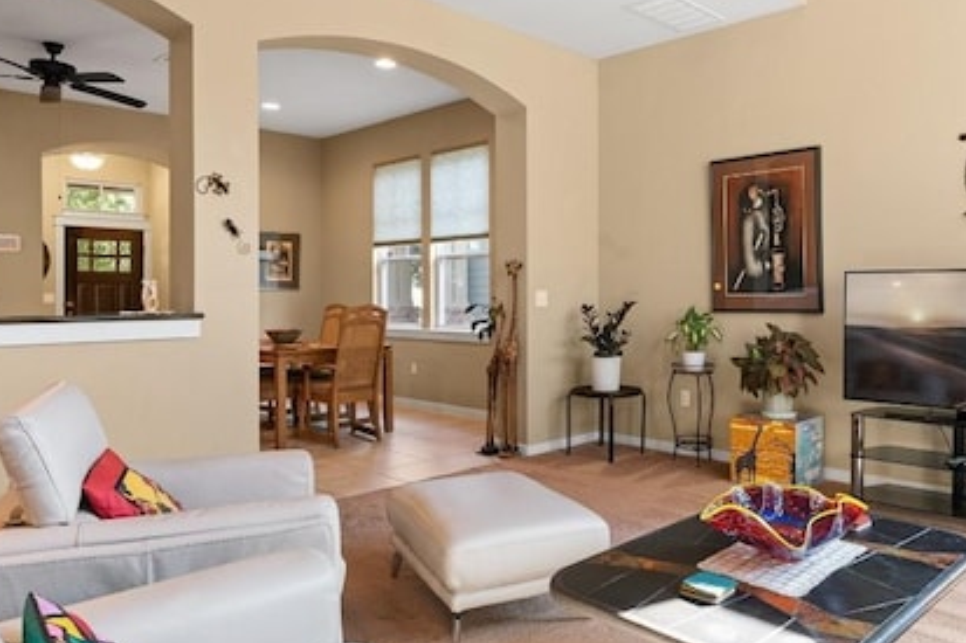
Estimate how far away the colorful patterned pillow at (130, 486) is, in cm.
206.1
